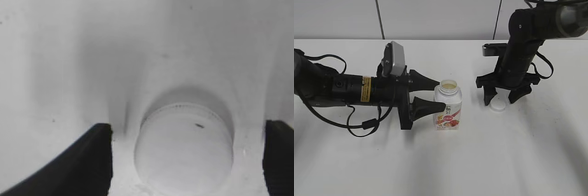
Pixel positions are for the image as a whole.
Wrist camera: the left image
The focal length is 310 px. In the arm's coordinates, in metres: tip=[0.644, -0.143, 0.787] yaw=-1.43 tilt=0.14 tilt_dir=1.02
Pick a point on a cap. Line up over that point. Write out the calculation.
Cap: at (184, 151)
Going straight down, the gripper lands at: (189, 143)
Error right in the image ≈ -0.002 m
Error up in the image ≈ -0.004 m
Image right, in the arm's axes = (cos(yaw), sin(yaw)) = (cos(-1.43), sin(-1.43)) = (0.140, -0.990)
Image up, in the arm's axes = (-sin(yaw), cos(yaw)) = (0.990, 0.140)
Move = error right × image right + error up × image up = -0.002 × (0.140, -0.990) + (-0.004) × (0.990, 0.140) = (-0.004, 0.001) m
Target = tip + move = (0.644, -0.143) + (-0.004, 0.001) = (0.640, -0.142) m
Distance to move = √((-0.004)² + 0.001²) = 0.004 m
Lined up before moving (within 0.02 m)? 0.004 < 0.02, so yes
